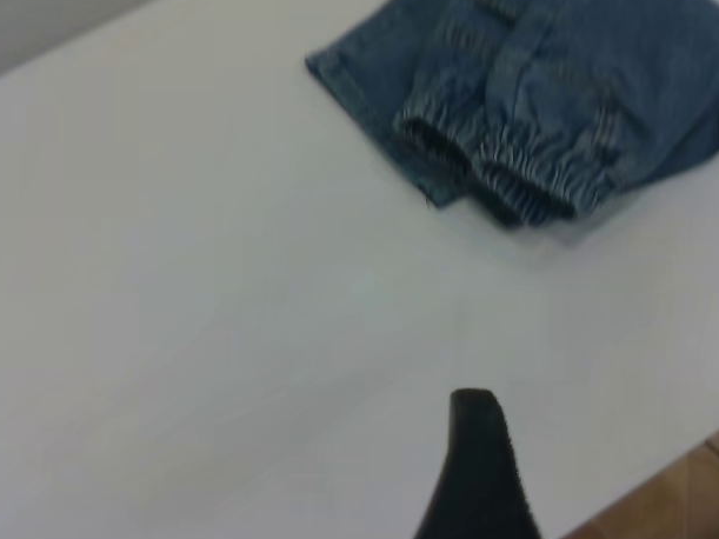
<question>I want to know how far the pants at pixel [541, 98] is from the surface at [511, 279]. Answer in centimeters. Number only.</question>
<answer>13.3</answer>
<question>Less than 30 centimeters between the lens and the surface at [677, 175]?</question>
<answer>No</answer>
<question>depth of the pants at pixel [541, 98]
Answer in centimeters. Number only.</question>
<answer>52.3</answer>
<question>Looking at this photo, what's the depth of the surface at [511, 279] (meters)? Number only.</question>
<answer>0.519</answer>
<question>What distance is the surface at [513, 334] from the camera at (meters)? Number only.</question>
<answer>0.500</answer>
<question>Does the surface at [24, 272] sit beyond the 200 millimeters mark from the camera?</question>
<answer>Yes</answer>
